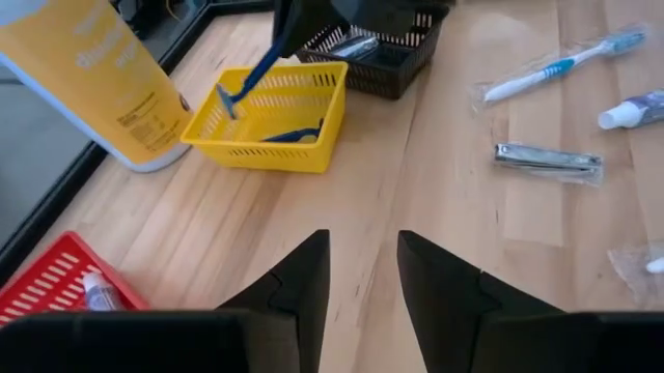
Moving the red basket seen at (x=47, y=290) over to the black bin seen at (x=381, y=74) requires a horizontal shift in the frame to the right.
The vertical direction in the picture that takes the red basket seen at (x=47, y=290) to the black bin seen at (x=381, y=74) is up.
